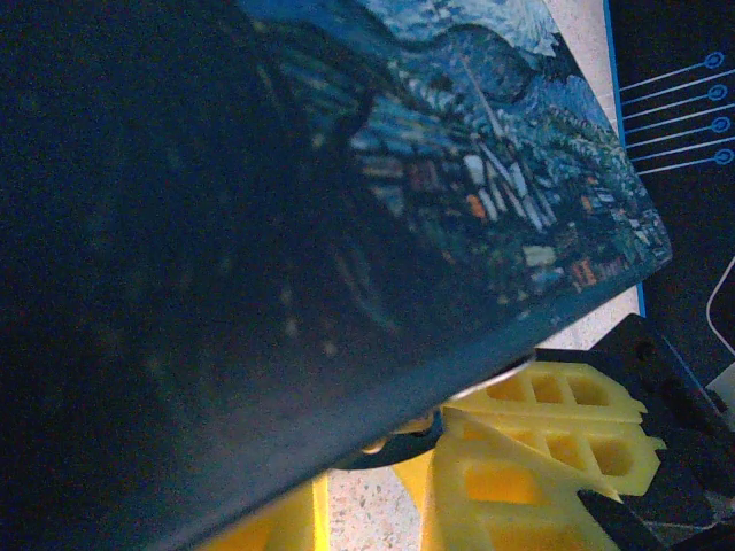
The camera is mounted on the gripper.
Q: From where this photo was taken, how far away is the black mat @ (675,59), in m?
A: Roughly 0.533 metres.
